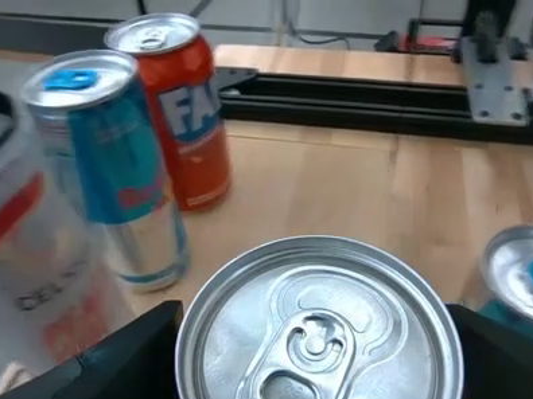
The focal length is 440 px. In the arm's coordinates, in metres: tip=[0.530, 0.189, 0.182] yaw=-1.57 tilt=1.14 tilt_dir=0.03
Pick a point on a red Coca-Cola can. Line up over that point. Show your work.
Red Coca-Cola can: at (321, 362)
Spot straight below the gripper: (313, 321)
Offset right in the picture ≈ 0.000 m
Offset up in the picture ≈ -0.022 m
Picture right, in the arm's axes = (cos(yaw), sin(yaw)) = (cos(-1.57), sin(-1.57)) = (0.001, -1.000)
Picture up, in the arm's axes = (-sin(yaw), cos(yaw)) = (1.000, 0.001)
Move = offset right · picture right + offset up · picture up = 0.000 · (0.001, -1.000) + (-0.022) · (1.000, 0.001) = (-0.022, 0.000) m
Target = tip + move = (0.530, 0.189) + (-0.022, 0.000) = (0.508, 0.189) m
Length of the move = √((-0.022)² + 0.000²) = 0.022 m
Lined up before the move (within 0.02 m)? 0.022 ≥ 0.02, so no
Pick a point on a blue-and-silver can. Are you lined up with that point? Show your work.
Blue-and-silver can: at (82, 93)
Spot straight below the gripper: (313, 321)
Offset right in the picture ≈ -0.093 m
Offset up in the picture ≈ 0.116 m
Picture right, in the arm's axes = (cos(yaw), sin(yaw)) = (cos(-1.57), sin(-1.57)) = (0.001, -1.000)
Picture up, in the arm's axes = (-sin(yaw), cos(yaw)) = (1.000, 0.001)
Move = offset right · picture right + offset up · picture up = -0.093 · (0.001, -1.000) + 0.116 · (1.000, 0.001) = (0.116, 0.093) m
Target = tip + move = (0.530, 0.189) + (0.116, 0.093) = (0.646, 0.282) m
Length of the move = √(0.116² + 0.093²) = 0.149 m
Lined up (within 0.02 m)? 0.149 ≥ 0.02, so no
